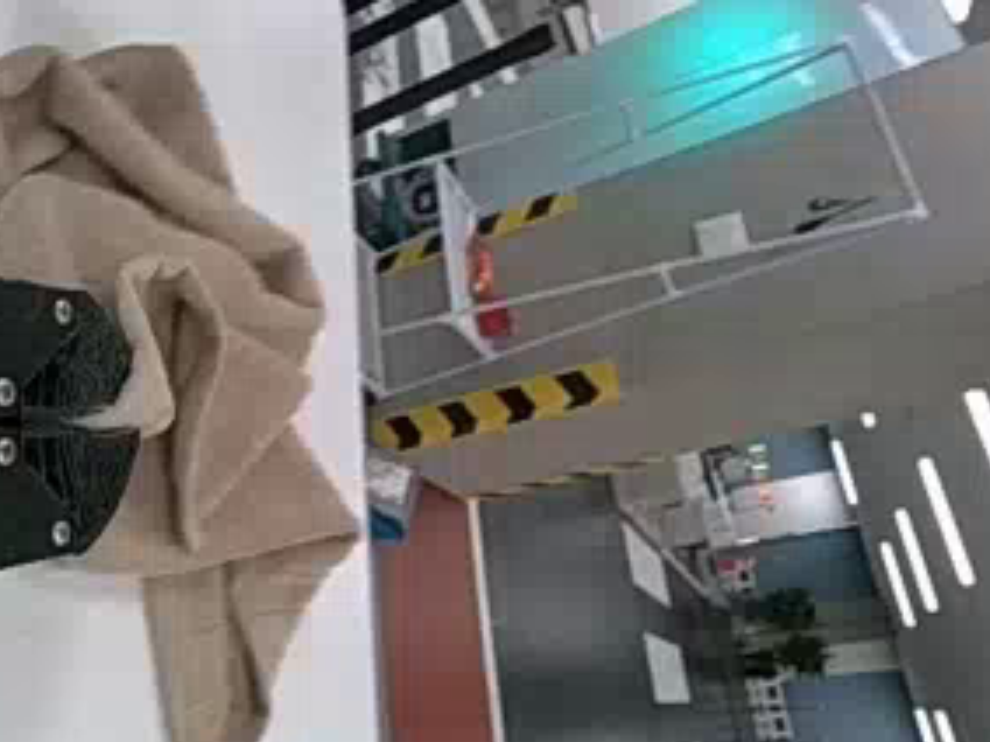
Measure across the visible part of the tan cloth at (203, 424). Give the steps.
Physical size ≈ 32.3 cm
Edge pixels: (64, 56), (286, 642)
Size in pixels = √((286 − 64)² + (642 − 56)²) = 627 px
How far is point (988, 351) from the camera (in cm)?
213.0
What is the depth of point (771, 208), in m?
2.095
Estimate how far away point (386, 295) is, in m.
2.625
